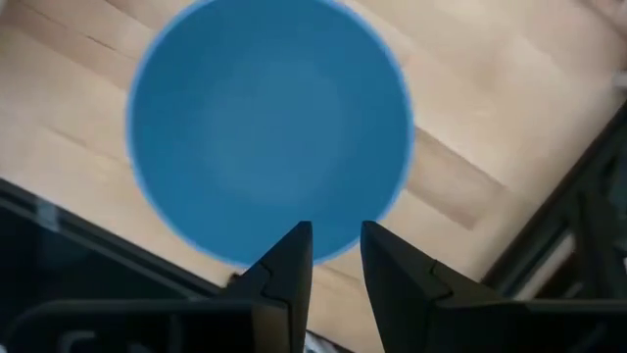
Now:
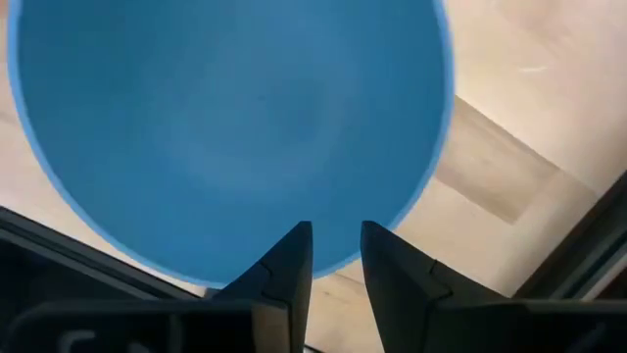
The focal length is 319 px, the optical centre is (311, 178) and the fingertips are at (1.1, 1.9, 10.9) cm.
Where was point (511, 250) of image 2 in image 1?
[471, 252]
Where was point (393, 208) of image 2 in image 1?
[376, 209]
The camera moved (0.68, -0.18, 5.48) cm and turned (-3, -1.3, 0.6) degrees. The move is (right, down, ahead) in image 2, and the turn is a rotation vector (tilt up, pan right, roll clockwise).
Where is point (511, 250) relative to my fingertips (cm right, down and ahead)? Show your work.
Match in image 1: (471, 252)
Lens distortion: small
Without the rotation = (471, 252) rotated by (3, 1.3, -0.6) degrees = (479, 234)
Disparity in x = 479 - 511 = -32 px
Pixels from centre = 479 - 311 = 168 px
Depth = (focal length × move right - pixels from centre × move ahead) / disparity = (319 × 0.68 - 168 × 5.48) / (-32) = (216.92 - 920.64) / (-32) = -703.72 / (-32) = 22.0 cm
Right of the camera ≈ 14.0 cm
Down from the camera ≈ 5.0 cm
From the fingertips = (right, down, depth) - fingertips = (14.0, 5.0, 22.0) - (1.1, 1.9, 10.9) = (12.9, 3.1, 11.1) cm
Would closing now pinch that exact spot? no
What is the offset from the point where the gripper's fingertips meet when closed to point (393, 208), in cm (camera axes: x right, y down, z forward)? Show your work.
Match in image 1: (376, 209)
Lens distortion: small, but the shift is too small to rely on once the turn is undone
Depth ≈ 12.1 cm
Right of the camera = (x - centre x) × depth / focal length = (393 - 311) × 12.1 / 319 = 3.1 cm
Down from the camera = (y - centre y) × depth / focal length = (208 - 178) × 12.1 / 319 = 1.1 cm
From the fingertips = (right, down, depth) - fingertips = (3.1, 1.1, 12.1) - (1.1, 1.9, 10.9) = (2.0, -0.8, 1.2) cm
Would closing now pinch that exact spot? maybe
